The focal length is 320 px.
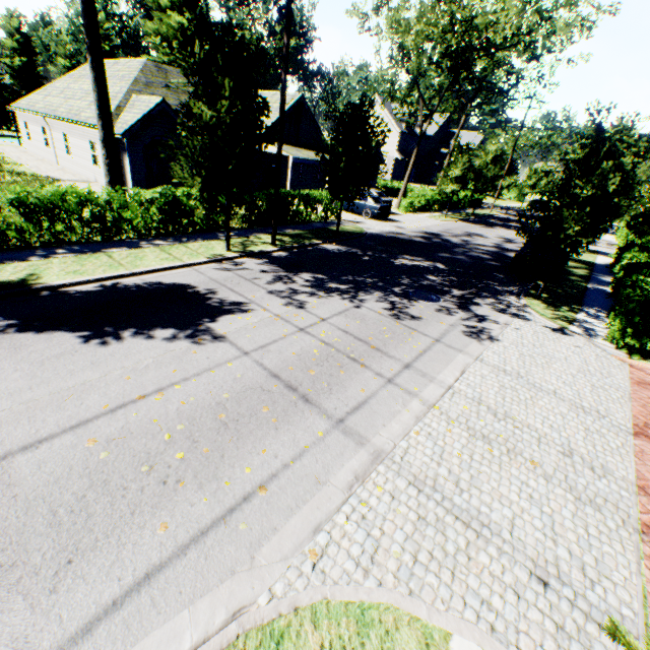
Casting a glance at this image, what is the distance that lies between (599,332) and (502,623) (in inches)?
431

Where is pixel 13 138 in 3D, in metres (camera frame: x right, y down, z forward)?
(-38.88, -23.28, 40.59)

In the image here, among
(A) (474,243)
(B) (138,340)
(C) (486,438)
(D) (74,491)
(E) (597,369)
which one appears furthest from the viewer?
(A) (474,243)

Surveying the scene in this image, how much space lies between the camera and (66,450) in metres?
4.59

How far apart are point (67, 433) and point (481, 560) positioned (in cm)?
597

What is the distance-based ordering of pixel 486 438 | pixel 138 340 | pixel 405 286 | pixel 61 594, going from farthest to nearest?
1. pixel 405 286
2. pixel 138 340
3. pixel 486 438
4. pixel 61 594

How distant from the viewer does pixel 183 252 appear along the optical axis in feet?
39.6

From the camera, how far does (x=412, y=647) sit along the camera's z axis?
3184 millimetres

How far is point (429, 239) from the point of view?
2103 centimetres

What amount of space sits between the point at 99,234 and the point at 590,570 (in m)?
15.7

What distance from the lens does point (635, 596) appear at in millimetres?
3973

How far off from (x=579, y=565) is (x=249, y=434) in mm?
4817

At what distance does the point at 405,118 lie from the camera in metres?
49.5

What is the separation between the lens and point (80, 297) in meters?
8.39

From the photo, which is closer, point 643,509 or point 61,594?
point 61,594

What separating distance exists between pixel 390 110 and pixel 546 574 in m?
59.0

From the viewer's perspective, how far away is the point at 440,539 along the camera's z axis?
13.7 feet

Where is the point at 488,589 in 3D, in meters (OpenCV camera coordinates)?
(1.89, 3.06, 3.76)

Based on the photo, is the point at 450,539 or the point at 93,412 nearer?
the point at 450,539

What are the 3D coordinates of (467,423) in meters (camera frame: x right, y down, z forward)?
(2.72, 1.87, 6.20)

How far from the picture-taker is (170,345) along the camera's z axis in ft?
23.2

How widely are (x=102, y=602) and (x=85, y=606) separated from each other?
14 cm

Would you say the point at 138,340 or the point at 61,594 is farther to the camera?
the point at 138,340
